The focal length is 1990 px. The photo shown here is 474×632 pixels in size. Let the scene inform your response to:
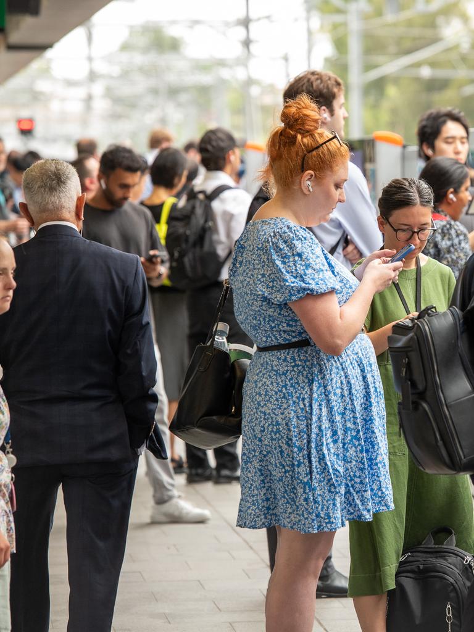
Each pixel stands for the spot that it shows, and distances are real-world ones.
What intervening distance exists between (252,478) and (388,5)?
2020 inches

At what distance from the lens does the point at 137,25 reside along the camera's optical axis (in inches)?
1720

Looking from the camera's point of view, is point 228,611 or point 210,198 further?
point 210,198

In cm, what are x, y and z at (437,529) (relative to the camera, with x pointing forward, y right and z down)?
(705, 71, 76)

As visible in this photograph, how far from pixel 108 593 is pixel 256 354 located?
1.00m

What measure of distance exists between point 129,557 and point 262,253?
15.9 feet

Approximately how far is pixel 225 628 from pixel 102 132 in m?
62.6

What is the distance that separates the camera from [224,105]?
58.2m

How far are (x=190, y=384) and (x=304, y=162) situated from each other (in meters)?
1.05

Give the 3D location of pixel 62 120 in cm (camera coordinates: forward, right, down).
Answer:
(7112, -624, -701)

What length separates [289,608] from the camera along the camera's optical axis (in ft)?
20.1

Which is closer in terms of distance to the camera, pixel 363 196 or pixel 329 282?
pixel 329 282

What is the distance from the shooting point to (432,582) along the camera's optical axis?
263 inches

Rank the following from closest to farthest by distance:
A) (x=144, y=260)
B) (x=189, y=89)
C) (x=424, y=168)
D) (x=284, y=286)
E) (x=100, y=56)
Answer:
(x=284, y=286)
(x=424, y=168)
(x=144, y=260)
(x=100, y=56)
(x=189, y=89)

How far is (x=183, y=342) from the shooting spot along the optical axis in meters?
14.6

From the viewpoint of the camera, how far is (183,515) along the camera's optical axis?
11711mm

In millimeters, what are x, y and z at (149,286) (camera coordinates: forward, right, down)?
(14508, -637, -218)

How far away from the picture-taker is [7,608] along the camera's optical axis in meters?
5.71

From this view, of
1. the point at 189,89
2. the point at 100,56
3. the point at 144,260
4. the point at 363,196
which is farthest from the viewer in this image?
the point at 189,89

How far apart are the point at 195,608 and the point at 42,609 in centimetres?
226

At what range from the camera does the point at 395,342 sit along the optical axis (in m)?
5.18

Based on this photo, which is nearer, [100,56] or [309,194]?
[309,194]

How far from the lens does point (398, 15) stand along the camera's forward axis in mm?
56500
